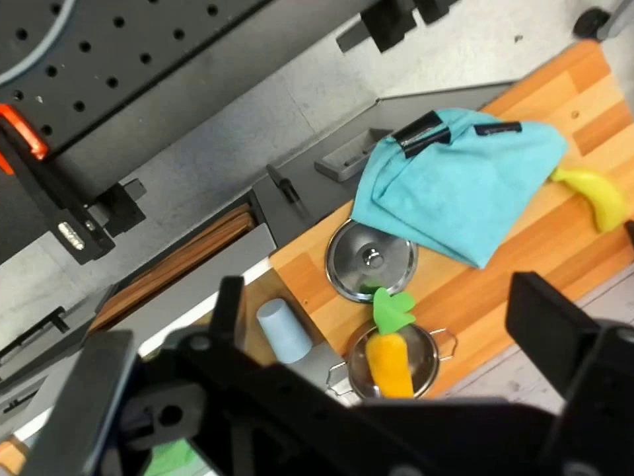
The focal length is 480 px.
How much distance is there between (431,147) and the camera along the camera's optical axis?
476 mm

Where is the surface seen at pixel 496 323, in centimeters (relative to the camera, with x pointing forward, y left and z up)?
(54.2, -19.8, -9.4)

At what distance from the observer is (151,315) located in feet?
1.976

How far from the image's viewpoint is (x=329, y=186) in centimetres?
60.6

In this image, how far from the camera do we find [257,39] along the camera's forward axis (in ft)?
1.041

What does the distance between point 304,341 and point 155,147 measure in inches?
13.04

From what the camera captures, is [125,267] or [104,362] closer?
[104,362]

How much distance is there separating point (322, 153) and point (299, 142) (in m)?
0.183

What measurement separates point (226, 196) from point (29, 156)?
731 millimetres

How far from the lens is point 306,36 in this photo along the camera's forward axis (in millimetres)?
325

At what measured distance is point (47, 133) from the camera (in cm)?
30.8

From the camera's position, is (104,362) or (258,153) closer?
(104,362)

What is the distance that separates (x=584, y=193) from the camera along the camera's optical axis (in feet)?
1.683

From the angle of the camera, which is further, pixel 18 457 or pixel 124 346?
pixel 18 457

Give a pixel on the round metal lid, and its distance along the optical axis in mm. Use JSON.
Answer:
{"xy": [349, 257], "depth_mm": 498}

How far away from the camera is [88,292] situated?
3.355 ft

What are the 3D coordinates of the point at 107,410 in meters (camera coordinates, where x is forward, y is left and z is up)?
(0.085, 0.037, -0.031)

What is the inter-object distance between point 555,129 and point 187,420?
0.497m
